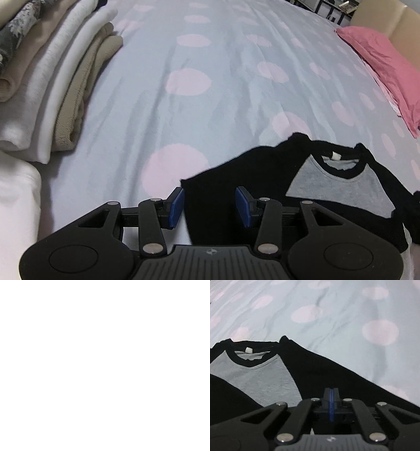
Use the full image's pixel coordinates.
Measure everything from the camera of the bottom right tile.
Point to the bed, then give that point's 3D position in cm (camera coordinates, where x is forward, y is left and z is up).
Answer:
(355, 281), at (42.7, -12.2, 25.7)

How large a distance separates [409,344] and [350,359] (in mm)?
120

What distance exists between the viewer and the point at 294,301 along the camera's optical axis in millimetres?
413

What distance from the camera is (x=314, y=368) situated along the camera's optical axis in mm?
252

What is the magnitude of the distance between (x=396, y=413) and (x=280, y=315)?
0.37 metres

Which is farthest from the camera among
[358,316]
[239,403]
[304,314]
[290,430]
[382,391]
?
[304,314]

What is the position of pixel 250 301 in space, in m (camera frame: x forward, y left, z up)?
(0.476, 0.227, 0.213)

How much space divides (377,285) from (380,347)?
252 mm

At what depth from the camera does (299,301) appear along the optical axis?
0.41 m

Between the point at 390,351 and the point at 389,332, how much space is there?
0.05 m

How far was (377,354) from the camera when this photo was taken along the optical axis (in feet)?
0.84

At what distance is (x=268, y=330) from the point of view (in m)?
0.35

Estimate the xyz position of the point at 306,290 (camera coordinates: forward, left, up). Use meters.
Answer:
(0.442, 0.030, 0.227)

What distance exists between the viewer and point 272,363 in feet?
0.91

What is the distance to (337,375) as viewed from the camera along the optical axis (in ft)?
0.78

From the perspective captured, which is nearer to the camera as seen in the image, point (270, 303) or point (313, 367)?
point (313, 367)

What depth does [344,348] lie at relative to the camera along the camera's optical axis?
0.28m

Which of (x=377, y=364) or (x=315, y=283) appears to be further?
(x=315, y=283)
